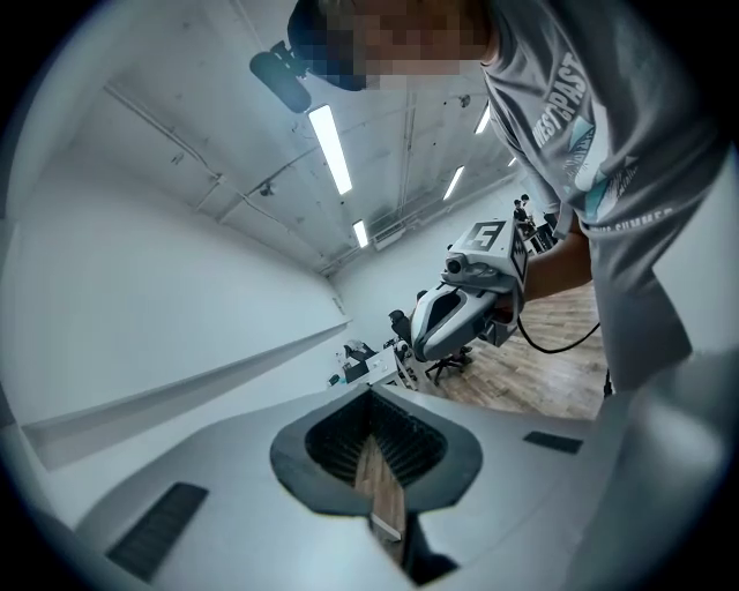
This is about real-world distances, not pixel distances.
(1) How far do you reckon the spot at pixel column 345, row 269 is from the spot at pixel column 455, row 229?
Solution: Roughly 3.31 metres
(2) what depth is the spot at pixel column 426, row 324 at
Solution: Roughly 0.19 metres
(3) Measured from the camera, is the spot at pixel column 401, row 315 farther than the spot at pixel column 345, row 269?
Solution: No
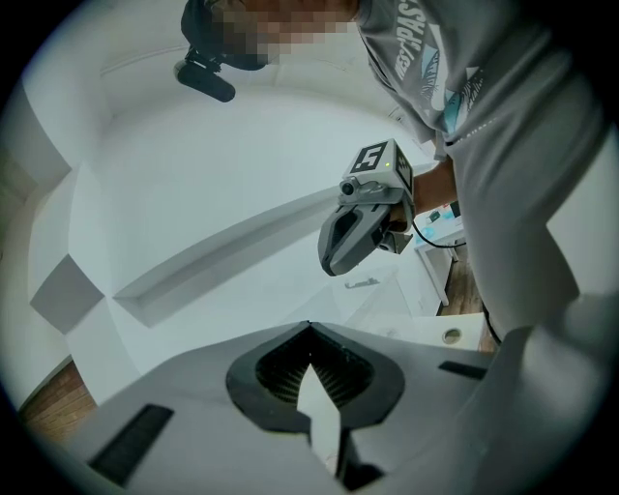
(4) How far do you reckon the spot at pixel column 251, row 233 is from the spot at pixel column 321, row 152?
Solution: Roughly 0.70 metres
(5) what depth is the spot at pixel column 321, row 152 at
Solution: Roughly 0.86 metres
(6) Measured from the camera, is the spot at pixel column 219, row 229 farther than the spot at pixel column 247, row 233?
Solution: No
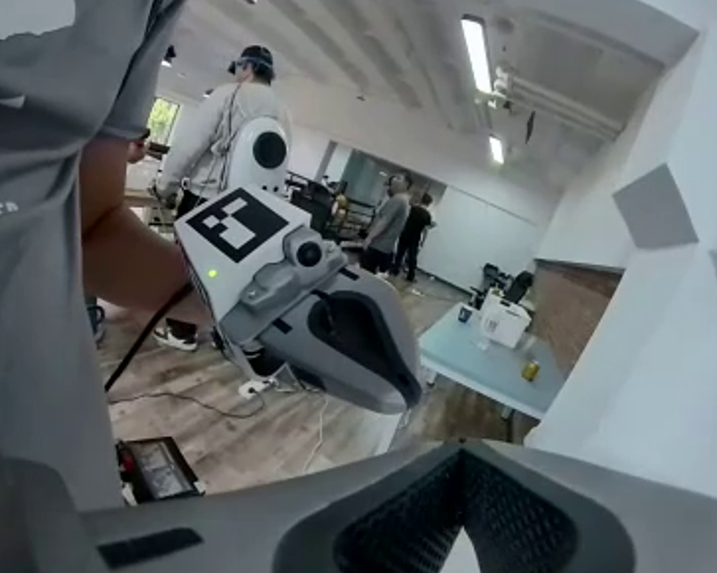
(7) How far do you reckon the spot at pixel column 585, row 81 is from the spot at pixel column 557, row 271?
Solution: Roughly 1.86 metres
(8) what depth is the spot at pixel column 417, row 66 at
Solution: Roughly 3.62 metres
(9) Measured from the camera, is the spot at pixel column 585, row 81 farther than the spot at pixel column 557, row 271?
Solution: No
